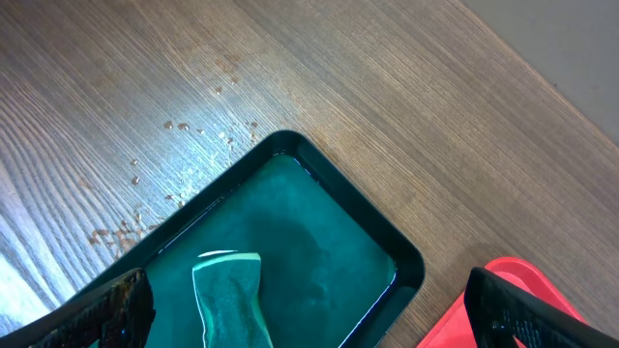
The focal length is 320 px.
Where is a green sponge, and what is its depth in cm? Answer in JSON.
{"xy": [226, 275], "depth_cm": 25.7}
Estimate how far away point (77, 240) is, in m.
0.267
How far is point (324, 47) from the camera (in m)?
0.381
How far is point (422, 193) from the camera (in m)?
0.344
